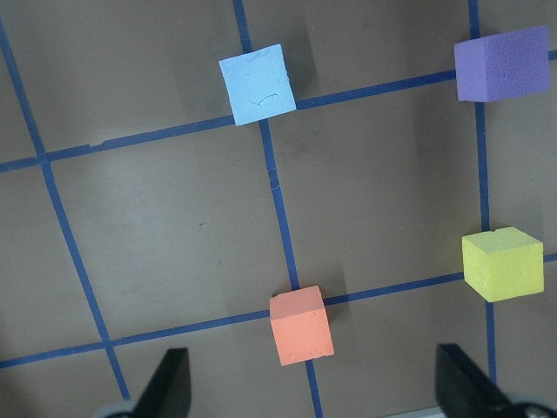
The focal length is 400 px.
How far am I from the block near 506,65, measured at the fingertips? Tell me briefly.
34.8 cm.

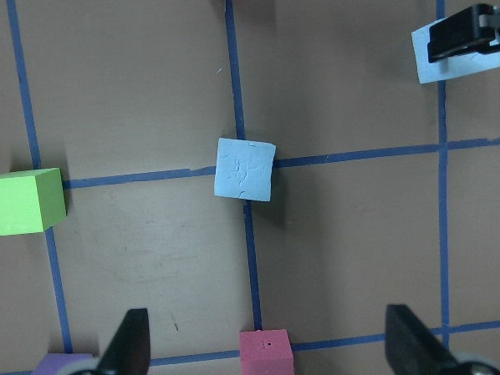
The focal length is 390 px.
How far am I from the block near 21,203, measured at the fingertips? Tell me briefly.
33.3 cm.

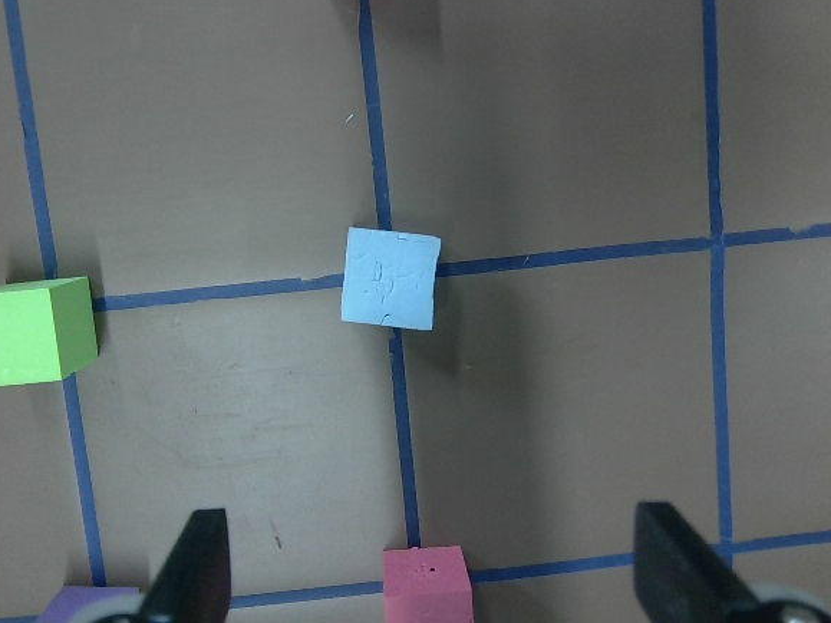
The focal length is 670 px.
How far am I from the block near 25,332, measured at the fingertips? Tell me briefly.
34.8 cm.

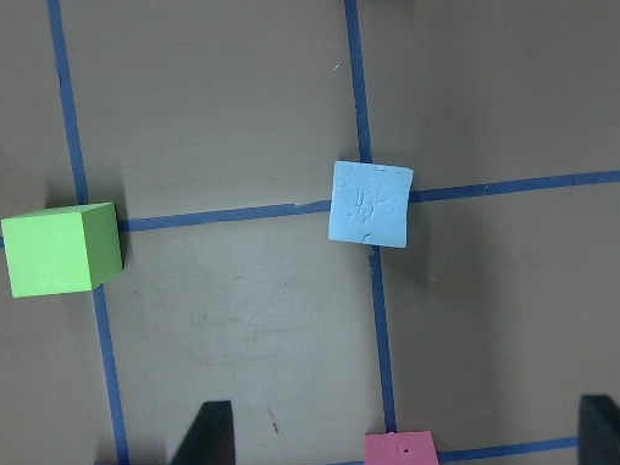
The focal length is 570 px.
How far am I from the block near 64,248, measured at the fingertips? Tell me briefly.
34.8 cm.

